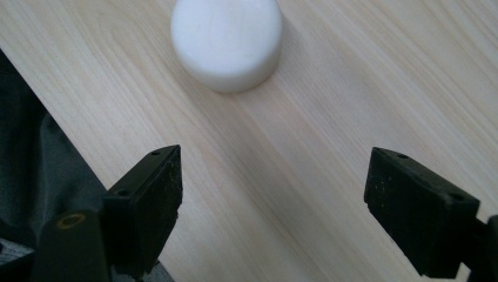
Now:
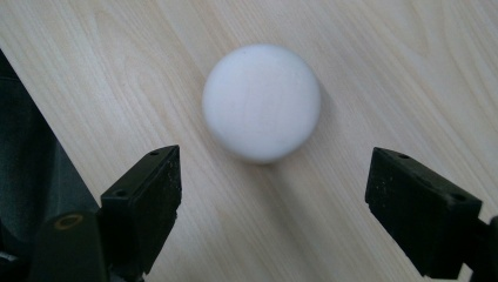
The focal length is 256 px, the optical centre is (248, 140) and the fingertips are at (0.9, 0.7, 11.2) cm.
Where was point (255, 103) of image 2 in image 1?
[219, 23]
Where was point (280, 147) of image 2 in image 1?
[248, 61]
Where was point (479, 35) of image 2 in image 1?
out of view
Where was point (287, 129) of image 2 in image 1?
[252, 44]
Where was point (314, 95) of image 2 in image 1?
[273, 11]
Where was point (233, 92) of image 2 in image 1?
[197, 15]
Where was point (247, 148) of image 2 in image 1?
[216, 65]
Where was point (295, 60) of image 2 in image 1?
out of view
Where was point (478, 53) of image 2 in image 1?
out of view
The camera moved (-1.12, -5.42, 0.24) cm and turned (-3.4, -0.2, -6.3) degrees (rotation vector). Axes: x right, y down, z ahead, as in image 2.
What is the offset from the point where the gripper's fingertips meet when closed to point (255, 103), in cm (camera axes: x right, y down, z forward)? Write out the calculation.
Match in image 1: (219, 23)
Lens distortion: small
Corrected for the turn = (219, 23) rotated by (3.4, 0.2, 6.3) degrees = (233, 2)
Parallax in y = 2 - 103 = -101 px
Pixels from centre = 2 - 140 = -138 px
Depth = (focal length × move down - pixels from centre × move ahead) / parallax = (256 × (-5.42) - (-138) × 0.24) / (-101) = (-1387.52 - (-33.12)) / (-101) = -1354.4 / (-101) = 13.4 cm
Right of the camera = (x - centre x) × depth / focal length = (255 - 248) × 13.4 / 256 = 0.4 cm
Down from the camera = (y - centre y) × depth / focal length = (103 - 140) × 13.4 / 256 = -1.9 cm
Offset = (right, down, depth) - fingertips = (0.4, -1.9, 13.4) - (0.9, 0.7, 11.2) = (-0.5, -2.6, 2.2) cm
Between the fingers? no
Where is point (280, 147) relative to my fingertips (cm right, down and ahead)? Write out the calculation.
Match in image 1: (248, 61)
Lens distortion: small
Corrected for the turn = (248, 61) rotated by (3.4, 0.2, 6.3) degrees = (259, 45)
Parallax in y = 45 - 147 = -102 px
Pixels from centre = 45 - 140 = -95 px
Depth = (focal length × move down - pixels from centre × move ahead) / parallax = (256 × (-5.42) - (-95) × 0.24) / (-102) = (-1387.52 - (-22.8)) / (-102) = -1364.72 / (-102) = 13.4 cm
Right of the camera = (x - centre x) × depth / focal length = (280 - 248) × 13.4 / 256 = 1.7 cm
Down from the camera = (y - centre y) × depth / focal length = (147 - 140) × 13.4 / 256 = 0.4 cm
Offset = (right, down, depth) - fingertips = (1.7, 0.4, 13.4) - (0.9, 0.7, 11.2) = (0.8, -0.3, 2.2) cm
Between the fingers? no
